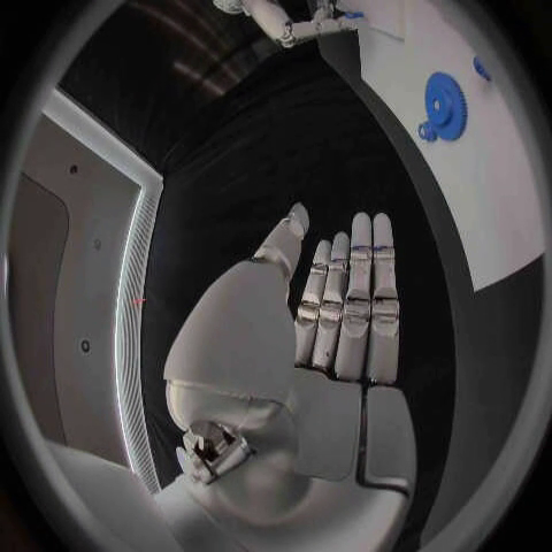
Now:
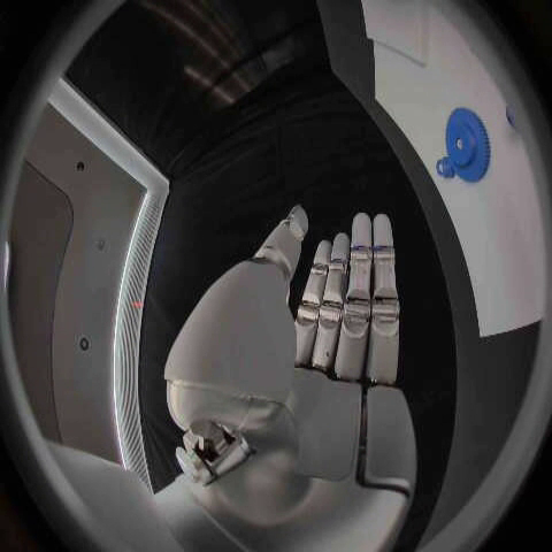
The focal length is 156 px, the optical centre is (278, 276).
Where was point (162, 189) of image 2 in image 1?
[156, 185]
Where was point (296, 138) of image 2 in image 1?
[288, 126]
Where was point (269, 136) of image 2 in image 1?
[261, 125]
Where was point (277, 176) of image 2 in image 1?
[271, 164]
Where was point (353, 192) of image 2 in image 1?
[346, 176]
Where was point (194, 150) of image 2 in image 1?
[187, 144]
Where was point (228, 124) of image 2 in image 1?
[220, 116]
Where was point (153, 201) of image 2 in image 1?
[147, 198]
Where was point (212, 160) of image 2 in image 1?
[205, 153]
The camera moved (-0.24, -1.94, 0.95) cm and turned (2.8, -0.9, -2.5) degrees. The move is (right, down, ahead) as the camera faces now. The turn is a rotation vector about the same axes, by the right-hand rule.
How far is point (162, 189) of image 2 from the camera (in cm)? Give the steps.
In image 1: (156, 185)
Lens distortion: too large to triangulate
Depth ≈ 130.1 cm
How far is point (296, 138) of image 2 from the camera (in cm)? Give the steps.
In image 1: (288, 126)
Lens distortion: too large to triangulate
Depth ≈ 82.4 cm
